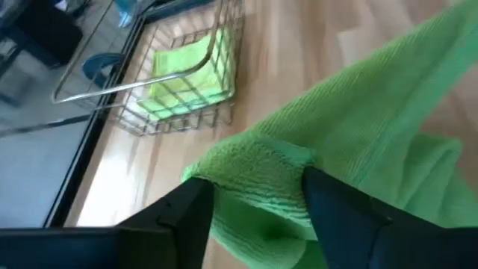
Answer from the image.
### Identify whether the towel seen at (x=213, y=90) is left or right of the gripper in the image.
left

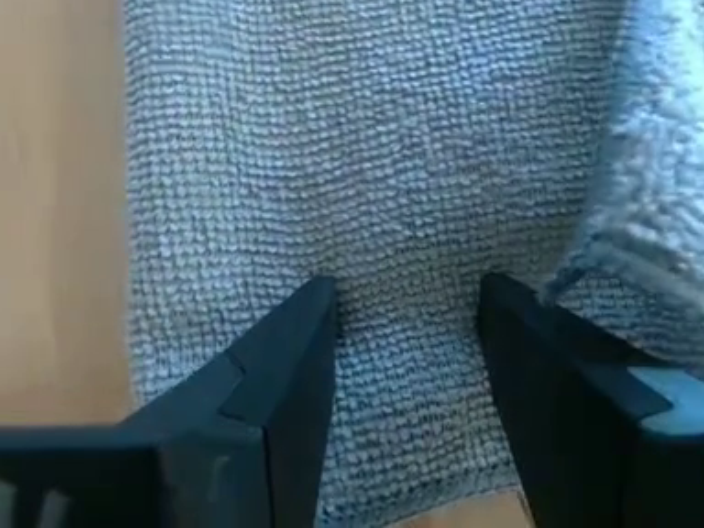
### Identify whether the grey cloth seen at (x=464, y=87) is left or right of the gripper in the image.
right

